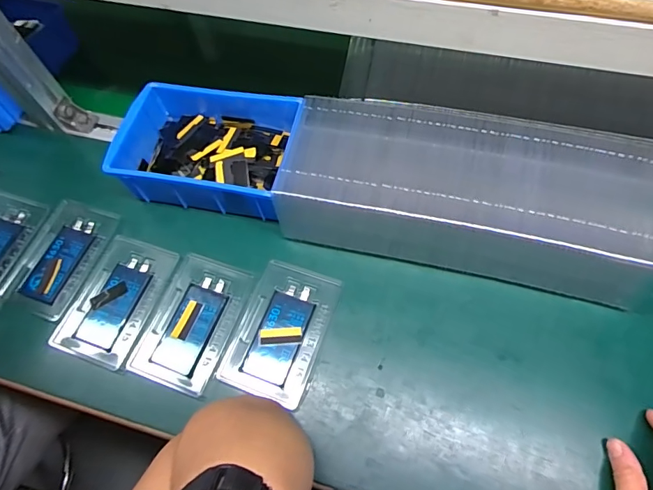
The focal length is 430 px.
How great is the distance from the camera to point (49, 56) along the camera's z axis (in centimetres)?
58.1

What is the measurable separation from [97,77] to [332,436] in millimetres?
600

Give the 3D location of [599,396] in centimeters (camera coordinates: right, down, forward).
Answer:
(24.5, 13.6, 39.0)

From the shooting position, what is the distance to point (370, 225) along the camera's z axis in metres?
0.400

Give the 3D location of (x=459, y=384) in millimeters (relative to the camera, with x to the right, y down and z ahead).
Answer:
(123, 128, 400)

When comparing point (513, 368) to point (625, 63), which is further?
point (513, 368)

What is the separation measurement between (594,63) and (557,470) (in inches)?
13.06

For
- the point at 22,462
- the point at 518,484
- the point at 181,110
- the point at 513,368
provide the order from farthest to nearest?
the point at 22,462 > the point at 181,110 > the point at 513,368 > the point at 518,484

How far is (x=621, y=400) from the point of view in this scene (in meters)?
0.388

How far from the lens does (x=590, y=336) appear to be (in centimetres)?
41.6

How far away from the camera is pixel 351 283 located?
1.454ft

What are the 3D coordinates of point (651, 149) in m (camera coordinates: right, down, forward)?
(0.304, -0.089, 0.405)

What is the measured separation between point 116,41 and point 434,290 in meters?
0.594

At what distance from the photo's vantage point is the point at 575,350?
410mm

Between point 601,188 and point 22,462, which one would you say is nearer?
point 601,188

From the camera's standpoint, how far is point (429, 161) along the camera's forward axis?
406 mm

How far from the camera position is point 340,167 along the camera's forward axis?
15.99 inches

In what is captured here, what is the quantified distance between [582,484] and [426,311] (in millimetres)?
188

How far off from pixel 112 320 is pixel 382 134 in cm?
32.6

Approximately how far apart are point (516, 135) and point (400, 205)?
13.8 centimetres

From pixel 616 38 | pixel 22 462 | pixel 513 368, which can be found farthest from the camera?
pixel 22 462

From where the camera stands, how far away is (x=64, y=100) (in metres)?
0.546
